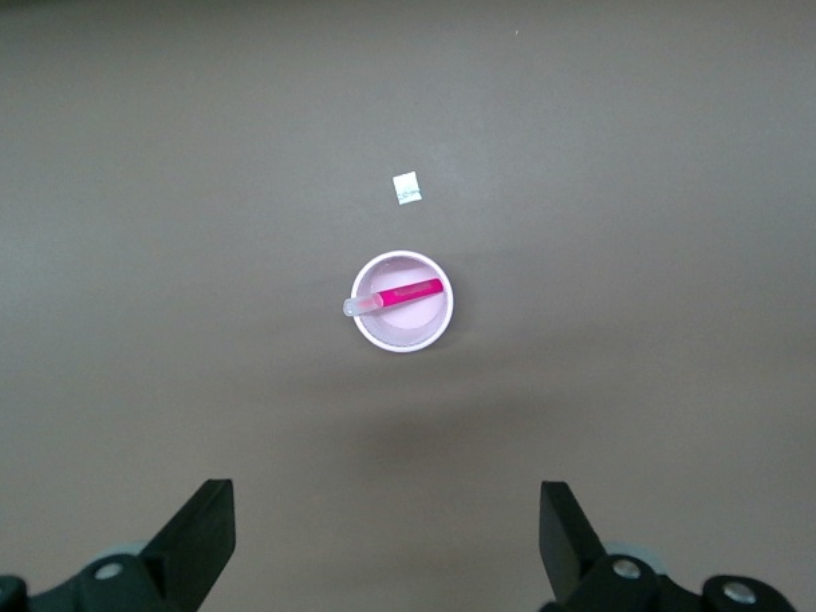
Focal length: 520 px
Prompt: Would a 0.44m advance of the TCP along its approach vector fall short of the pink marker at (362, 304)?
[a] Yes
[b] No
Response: b

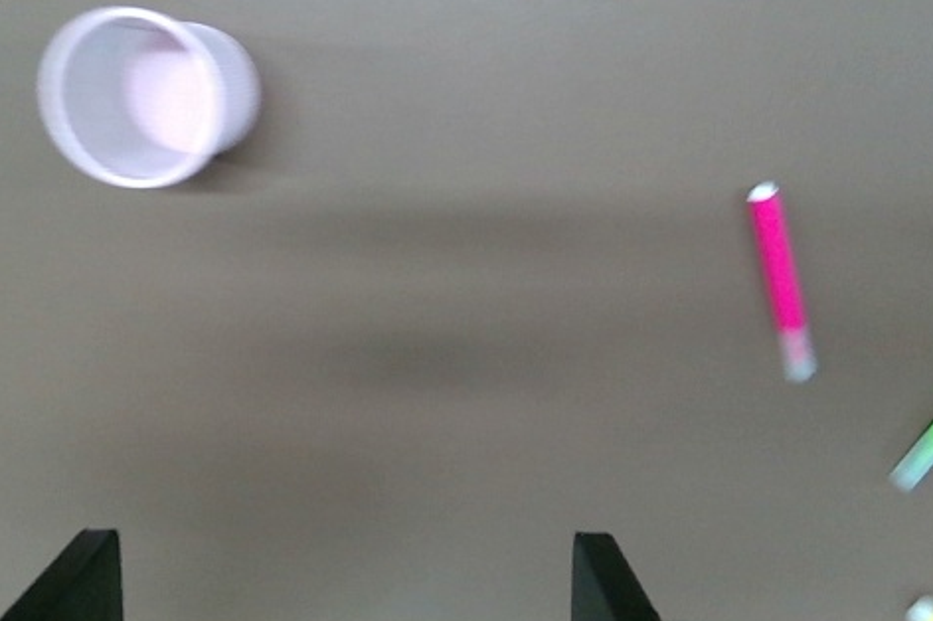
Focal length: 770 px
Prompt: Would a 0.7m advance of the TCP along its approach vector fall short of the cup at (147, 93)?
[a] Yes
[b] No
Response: b

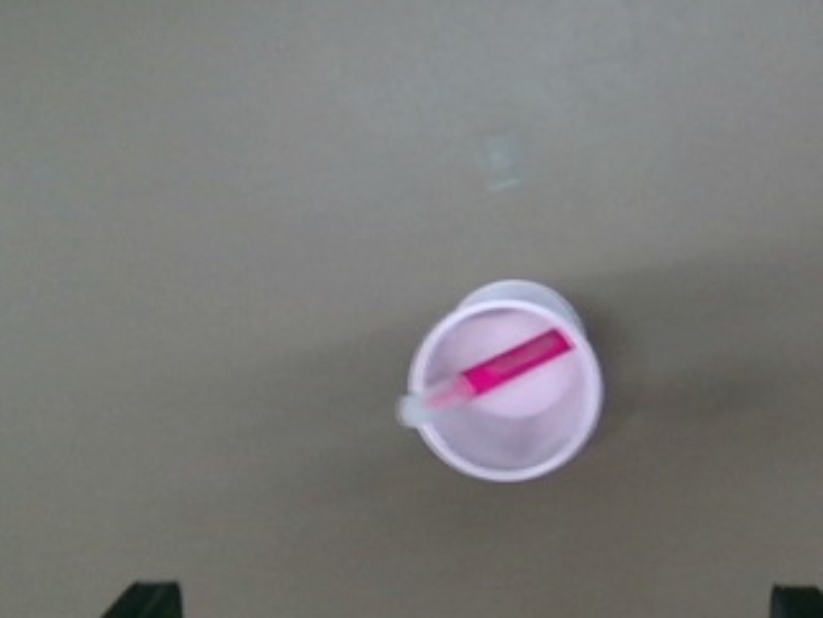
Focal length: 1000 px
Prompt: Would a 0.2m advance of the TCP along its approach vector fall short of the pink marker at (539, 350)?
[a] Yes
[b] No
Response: a

